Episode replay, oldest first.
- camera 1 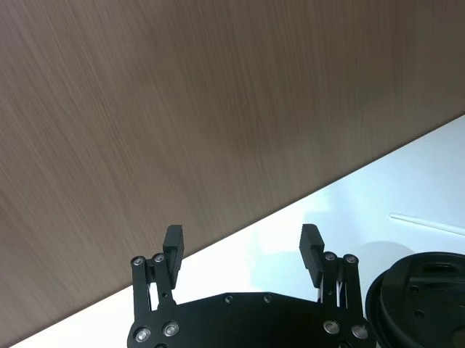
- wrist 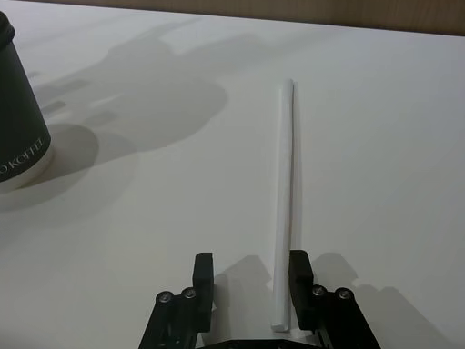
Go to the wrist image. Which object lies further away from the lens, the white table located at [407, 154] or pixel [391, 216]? The white table located at [407, 154].
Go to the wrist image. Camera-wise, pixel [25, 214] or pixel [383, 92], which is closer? Pixel [25, 214].
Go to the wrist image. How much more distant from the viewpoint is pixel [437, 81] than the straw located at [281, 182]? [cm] Around 6.7cm.
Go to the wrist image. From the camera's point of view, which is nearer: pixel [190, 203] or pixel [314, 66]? Pixel [190, 203].
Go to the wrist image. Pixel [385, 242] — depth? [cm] Around 18.7cm.
